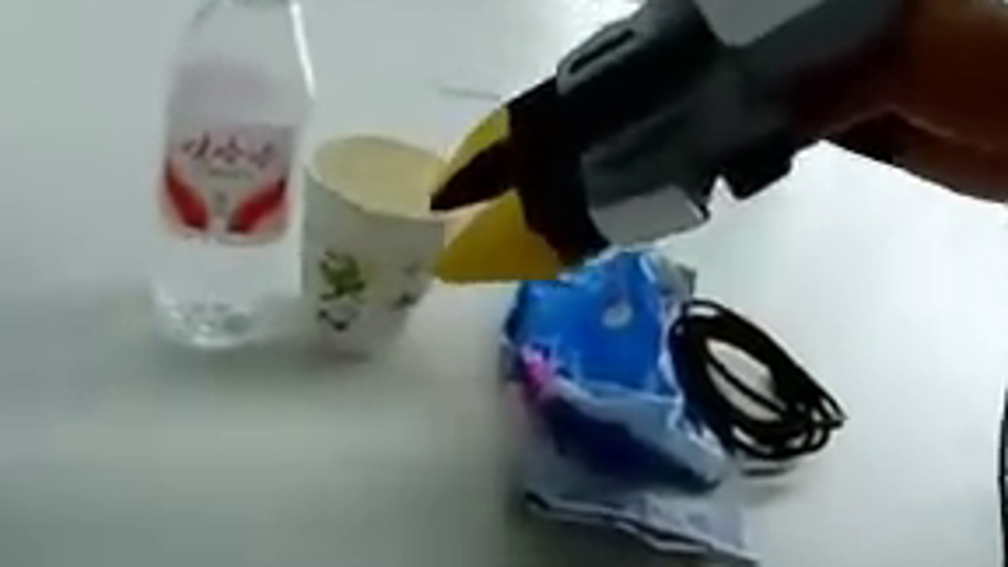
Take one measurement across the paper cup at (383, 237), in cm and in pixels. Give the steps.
True size ≈ 8.9 cm
Edges: (383, 138), (383, 341)
Size in pixels = 341 - 138 = 203 px
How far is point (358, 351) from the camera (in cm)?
32.8
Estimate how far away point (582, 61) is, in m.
0.243
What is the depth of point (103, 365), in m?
0.283
